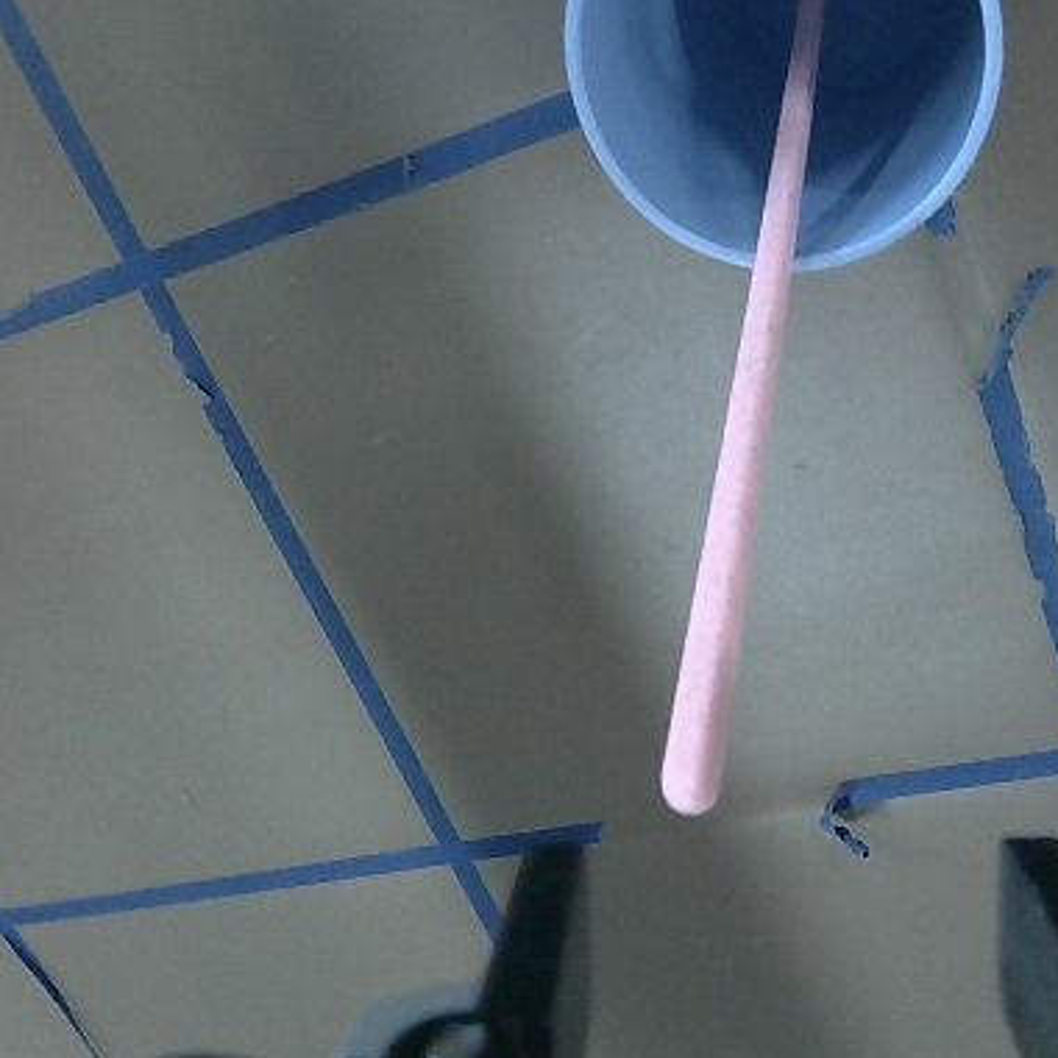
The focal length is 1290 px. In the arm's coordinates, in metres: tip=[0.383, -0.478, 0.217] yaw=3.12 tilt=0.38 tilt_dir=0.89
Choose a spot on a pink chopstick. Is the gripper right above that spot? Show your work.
Pink chopstick: pixel (694, 764)
Going straight down, the gripper lands at: (930, 353)
Gap right in the image ≈ -0.019 m
Gap up in the image ≈ 0.004 m
Image right, in the arm's axes = (cos(yaw), sin(yaw)) = (cos(3.12), sin(3.12)) = (-1.000, 0.022)
Image up, in the arm's axes = (-sin(yaw), cos(yaw)) = (-0.022, -1.000)
Move = gap right × image right + gap up × image up = -0.019 × (-1.000, 0.022) + 0.004 × (-0.022, -1.000) = (0.019, -0.004) m
New position = tip + move = (0.383, -0.478) + (0.019, -0.004) = (0.402, -0.482) m
Distance to move = √(0.019² + (-0.004)²) = 0.019 m
Lined up (within 0.02 m)? 0.019 < 0.02, so yes
